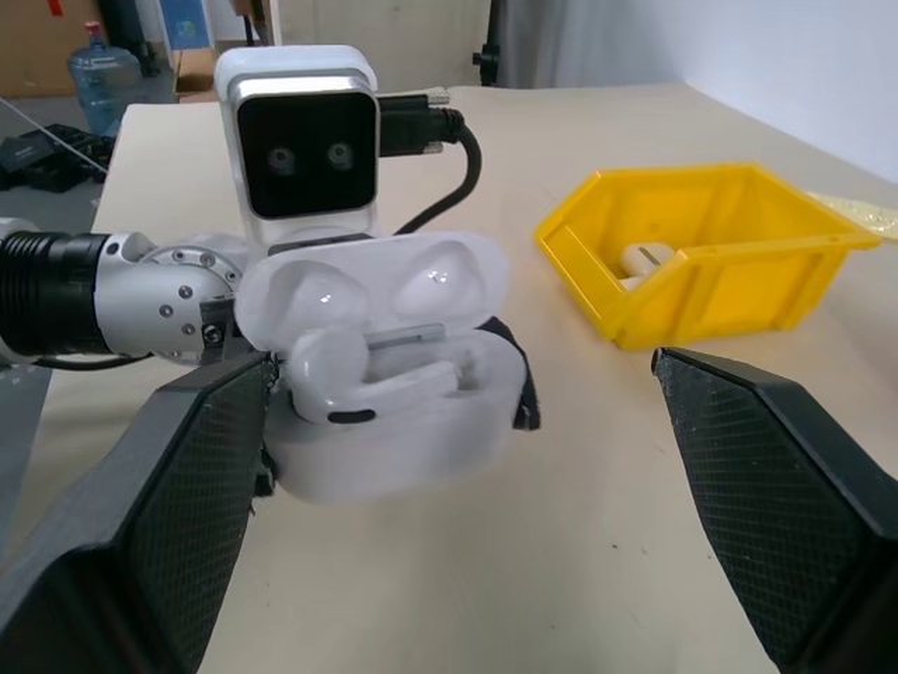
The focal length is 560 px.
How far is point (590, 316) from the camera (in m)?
0.355
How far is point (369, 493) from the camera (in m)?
0.118
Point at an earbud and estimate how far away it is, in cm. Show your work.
Pixel: (329, 358)
Endpoints: (291, 376), (458, 376)
Span in pixels = 458 - 291 = 167 px
Real span ≈ 3.2 cm
Depth = focal length · real span / span in pixels = 560 · 3.2 / 167 = 10.7 cm
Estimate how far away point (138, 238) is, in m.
0.245
